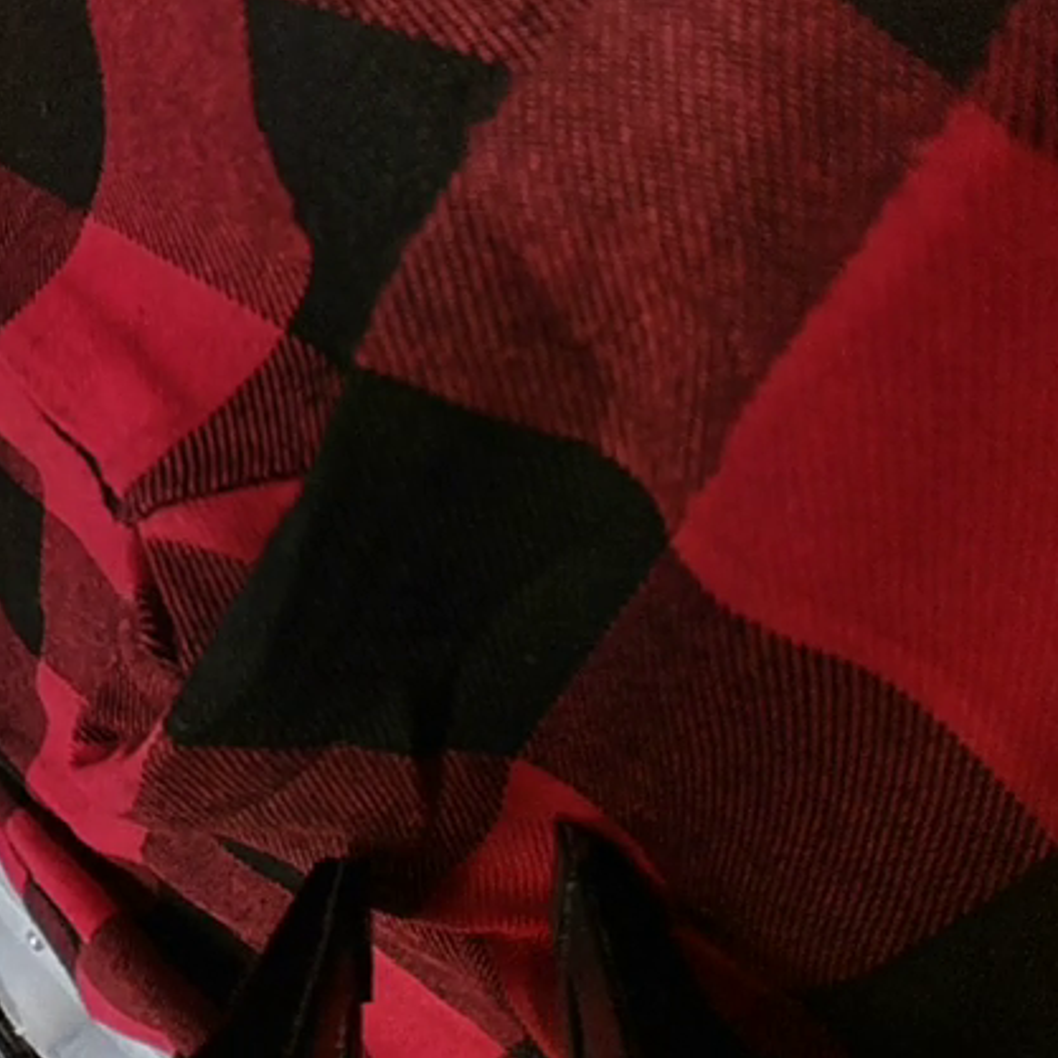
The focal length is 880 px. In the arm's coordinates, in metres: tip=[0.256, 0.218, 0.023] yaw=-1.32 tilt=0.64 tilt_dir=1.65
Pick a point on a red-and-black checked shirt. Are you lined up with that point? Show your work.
Red-and-black checked shirt: pixel (435, 353)
Where the gripper would land if it went straight down: (458, 890)
Offset right in the image ≈ 0.002 m
Offset up in the image ≈ 0.065 m
Image right, in the arm's axes = (cos(yaw), sin(yaw)) = (cos(-1.32), sin(-1.32)) = (0.248, -0.969)
Image up, in the arm's axes = (-sin(yaw), cos(yaw)) = (0.969, 0.248)
Move = offset right * image right + offset up * image up = 0.002 * (0.248, -0.969) + 0.065 * (0.969, 0.248) = (0.063, 0.014) m
New position = tip + move = (0.256, 0.218) + (0.063, 0.014) = (0.319, 0.232) m
Length of the move = sqrt(0.063^2 + 0.014^2) = 0.065 m
Lined up (within 0.02 m)? 0.065 >= 0.02, so no
